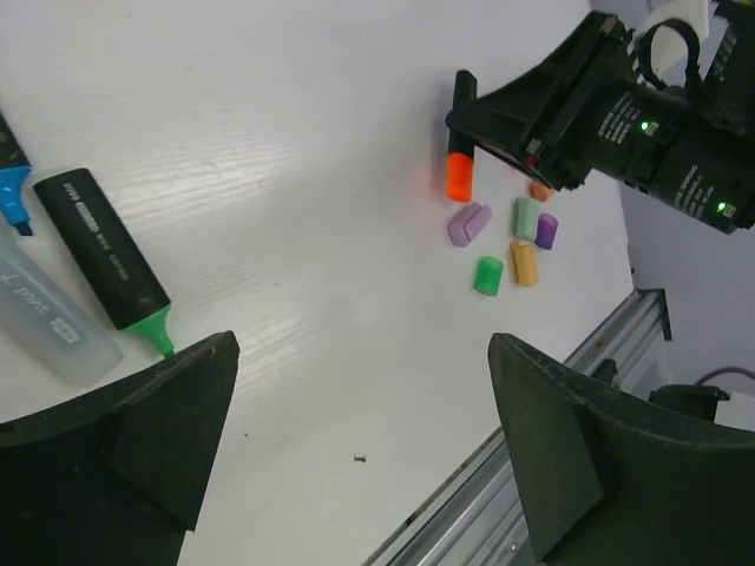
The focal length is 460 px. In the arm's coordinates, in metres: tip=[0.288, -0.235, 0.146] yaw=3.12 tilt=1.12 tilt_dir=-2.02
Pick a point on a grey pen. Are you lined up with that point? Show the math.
Grey pen: at (47, 321)
Spot straight below the gripper: (205, 333)
Offset right in the picture: about -0.073 m
Offset up in the picture: about 0.006 m
Picture right, in the arm's axes = (cos(yaw), sin(yaw)) = (cos(3.12), sin(3.12)) = (-1.000, 0.022)
Picture up, in the arm's axes = (-sin(yaw), cos(yaw)) = (-0.022, -1.000)
Move = offset right * picture right + offset up * picture up = -0.073 * (-1.000, 0.022) + 0.006 * (-0.022, -1.000) = (0.073, -0.008) m
Goal = tip + move = (0.288, -0.235) + (0.073, -0.008) = (0.361, -0.243) m
Length of the move = sqrt(0.073^2 + (-0.008)^2) = 0.073 m
Lined up (within 0.02 m)? 0.073 >= 0.02, so no
